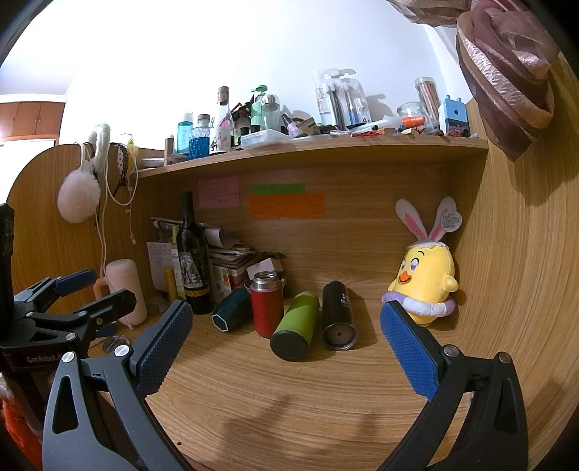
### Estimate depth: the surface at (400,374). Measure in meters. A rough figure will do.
0.28m

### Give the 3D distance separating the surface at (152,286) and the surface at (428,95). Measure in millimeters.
884mm

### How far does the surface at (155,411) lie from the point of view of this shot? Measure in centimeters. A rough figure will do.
21cm

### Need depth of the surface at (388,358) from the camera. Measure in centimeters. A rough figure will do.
32cm

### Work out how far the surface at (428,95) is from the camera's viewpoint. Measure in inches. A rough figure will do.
13in

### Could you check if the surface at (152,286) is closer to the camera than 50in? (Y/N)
Y

